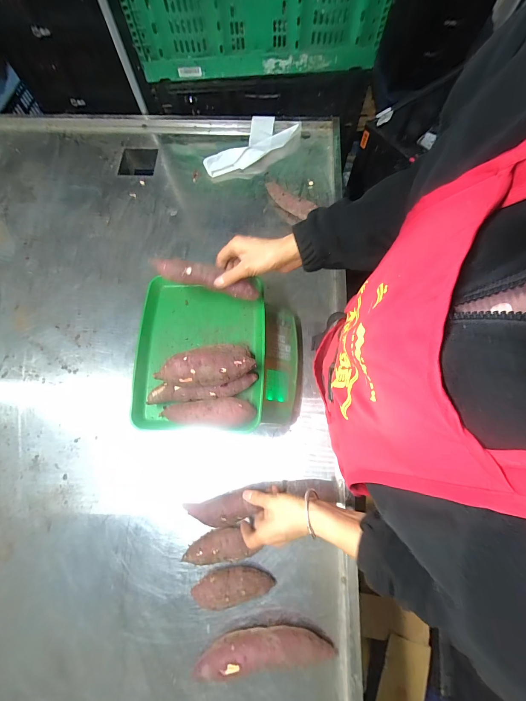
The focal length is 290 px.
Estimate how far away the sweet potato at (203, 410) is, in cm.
45.8
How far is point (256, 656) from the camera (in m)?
0.43
